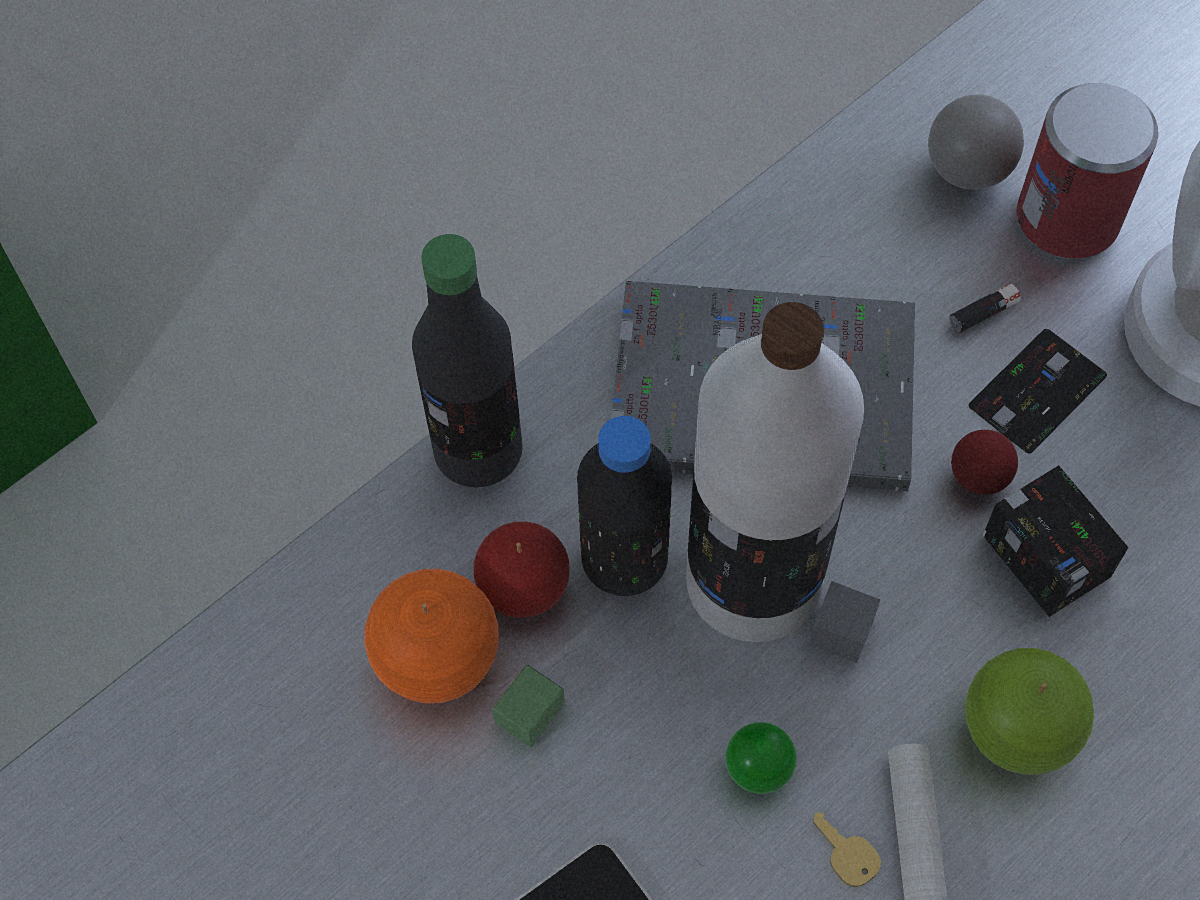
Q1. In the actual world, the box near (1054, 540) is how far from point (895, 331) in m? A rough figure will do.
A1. 0.2

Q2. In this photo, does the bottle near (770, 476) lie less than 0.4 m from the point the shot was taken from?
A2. no

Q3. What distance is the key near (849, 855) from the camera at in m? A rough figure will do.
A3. 1.1

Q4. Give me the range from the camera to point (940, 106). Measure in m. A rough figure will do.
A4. 1.4

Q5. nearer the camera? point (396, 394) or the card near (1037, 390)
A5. card near (1037, 390)

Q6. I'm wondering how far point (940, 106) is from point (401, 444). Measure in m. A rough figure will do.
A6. 1.1

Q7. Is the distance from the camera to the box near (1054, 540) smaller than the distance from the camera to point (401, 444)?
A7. yes

